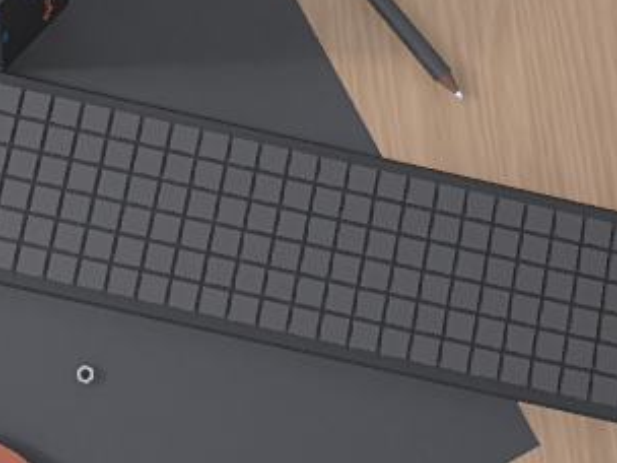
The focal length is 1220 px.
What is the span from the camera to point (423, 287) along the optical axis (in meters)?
0.78

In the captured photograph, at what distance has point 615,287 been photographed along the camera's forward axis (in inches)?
31.76

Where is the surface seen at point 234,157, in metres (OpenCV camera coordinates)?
(-0.046, -0.046, 0.760)

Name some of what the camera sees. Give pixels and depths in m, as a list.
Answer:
- keyboard (299,246): 0.764 m

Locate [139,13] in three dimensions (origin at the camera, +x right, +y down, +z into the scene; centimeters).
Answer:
(-10.7, -14.0, 77.1)

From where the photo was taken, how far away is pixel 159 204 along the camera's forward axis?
746mm

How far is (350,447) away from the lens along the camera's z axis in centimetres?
77.7

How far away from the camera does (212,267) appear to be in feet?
2.46

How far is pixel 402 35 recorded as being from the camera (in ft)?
2.62

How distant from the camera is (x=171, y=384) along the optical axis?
0.76 metres

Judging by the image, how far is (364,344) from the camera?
2.518 ft
